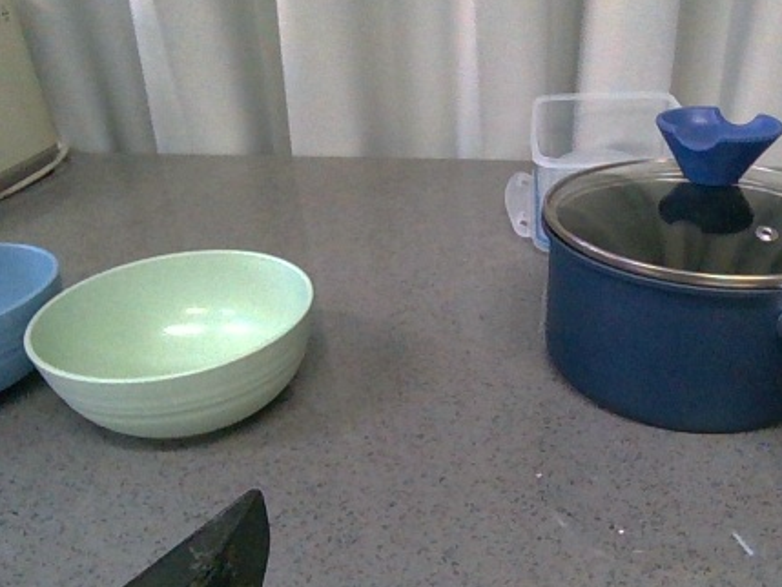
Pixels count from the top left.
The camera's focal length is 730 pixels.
[INFO] sideways alignment to the green bowl at (170, 347): left: 7.7 inches
[INFO] forward reach from the gripper tips to the green bowl at (170, 347): 11.2 inches
